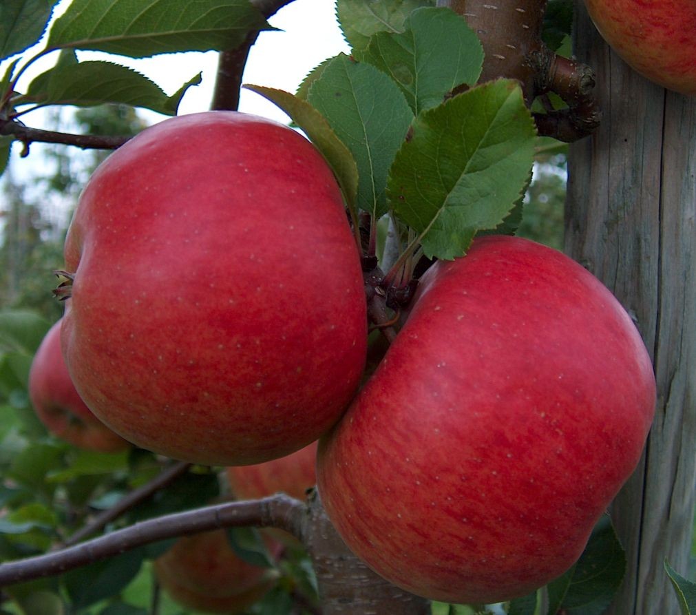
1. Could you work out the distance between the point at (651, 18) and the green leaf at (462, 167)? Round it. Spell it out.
seven centimetres
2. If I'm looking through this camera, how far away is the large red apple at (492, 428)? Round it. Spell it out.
twenty-four centimetres
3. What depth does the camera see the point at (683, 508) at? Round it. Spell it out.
thirty-two centimetres
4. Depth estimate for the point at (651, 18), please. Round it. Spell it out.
twenty-seven centimetres
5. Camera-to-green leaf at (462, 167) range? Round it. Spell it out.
twenty-six centimetres
